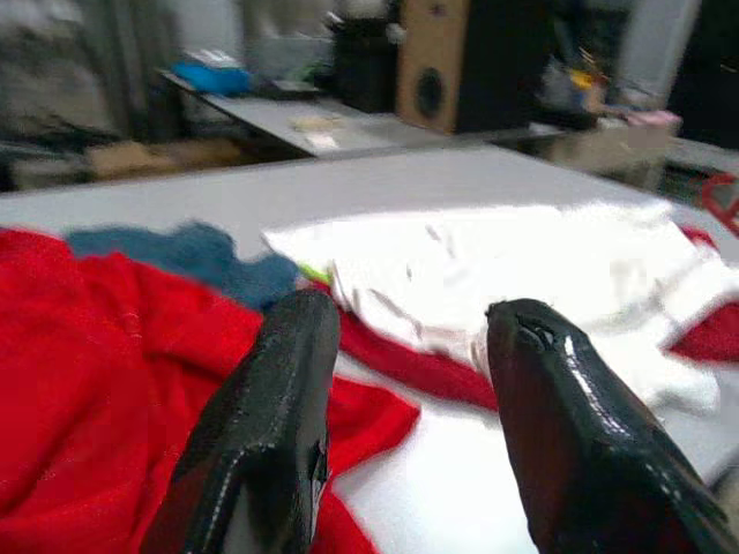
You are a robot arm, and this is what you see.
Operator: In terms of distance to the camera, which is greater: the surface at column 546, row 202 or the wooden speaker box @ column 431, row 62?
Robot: It would be the wooden speaker box @ column 431, row 62.
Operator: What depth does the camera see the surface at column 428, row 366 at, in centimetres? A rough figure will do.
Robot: It's about 33 centimetres away.
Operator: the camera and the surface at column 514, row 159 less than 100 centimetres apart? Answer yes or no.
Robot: yes
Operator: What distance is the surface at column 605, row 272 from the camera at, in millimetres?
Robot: 472 millimetres.
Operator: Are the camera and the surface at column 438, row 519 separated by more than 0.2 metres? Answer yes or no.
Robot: yes
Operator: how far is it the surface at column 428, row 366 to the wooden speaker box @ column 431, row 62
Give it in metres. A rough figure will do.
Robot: About 0.90 metres.
